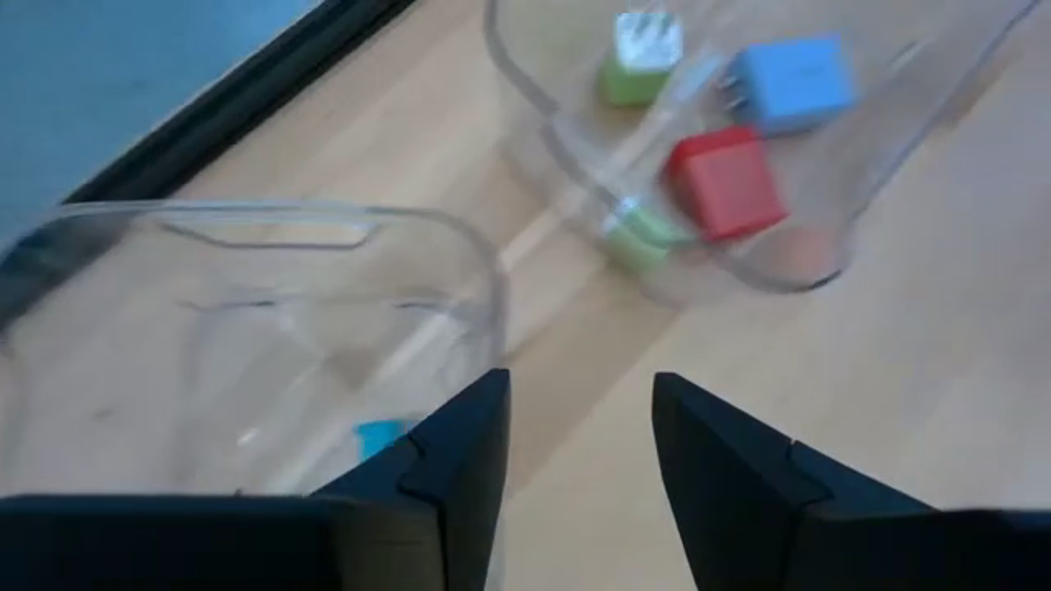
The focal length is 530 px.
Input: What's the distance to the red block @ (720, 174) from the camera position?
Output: 28.6 cm
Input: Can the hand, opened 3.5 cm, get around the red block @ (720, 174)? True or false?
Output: false
